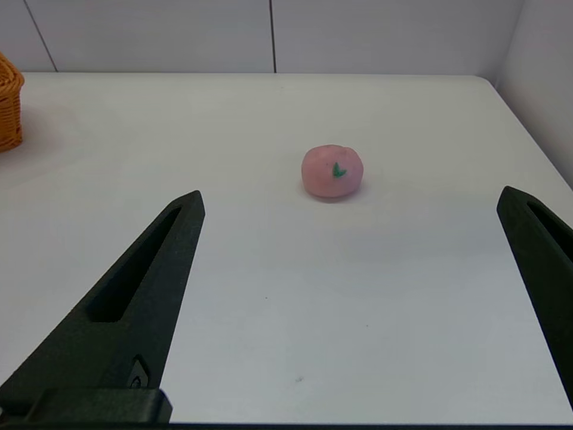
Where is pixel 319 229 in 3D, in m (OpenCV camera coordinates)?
(0.032, 0.014, 0.363)

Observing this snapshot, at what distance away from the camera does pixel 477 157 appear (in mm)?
443

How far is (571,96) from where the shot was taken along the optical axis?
440 millimetres

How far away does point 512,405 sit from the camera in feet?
0.748

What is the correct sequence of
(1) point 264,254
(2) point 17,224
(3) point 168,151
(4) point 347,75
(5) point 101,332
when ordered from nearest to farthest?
(5) point 101,332 < (1) point 264,254 < (2) point 17,224 < (3) point 168,151 < (4) point 347,75

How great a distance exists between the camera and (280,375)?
25.5cm

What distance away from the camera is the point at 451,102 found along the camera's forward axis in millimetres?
563

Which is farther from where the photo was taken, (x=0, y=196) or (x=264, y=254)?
(x=0, y=196)

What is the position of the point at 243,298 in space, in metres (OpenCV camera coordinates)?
(-0.033, 0.066, 0.307)

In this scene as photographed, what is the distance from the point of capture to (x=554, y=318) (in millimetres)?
87

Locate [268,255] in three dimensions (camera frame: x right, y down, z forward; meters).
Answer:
(-0.015, 0.036, 0.341)

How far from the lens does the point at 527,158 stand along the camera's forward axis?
0.438 metres

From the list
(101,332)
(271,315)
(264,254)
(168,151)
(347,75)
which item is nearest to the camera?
(101,332)

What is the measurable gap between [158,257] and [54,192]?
1.344ft

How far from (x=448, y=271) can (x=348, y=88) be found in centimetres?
39.4

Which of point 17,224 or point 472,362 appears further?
point 17,224

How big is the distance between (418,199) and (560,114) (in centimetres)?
24.7

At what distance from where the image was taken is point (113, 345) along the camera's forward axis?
0.070 meters

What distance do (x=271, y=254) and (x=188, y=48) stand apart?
47.9 cm

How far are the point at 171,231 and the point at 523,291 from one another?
0.295m

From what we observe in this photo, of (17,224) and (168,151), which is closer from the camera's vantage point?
(17,224)

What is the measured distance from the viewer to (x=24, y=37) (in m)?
0.691

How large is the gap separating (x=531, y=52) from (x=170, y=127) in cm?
52.6
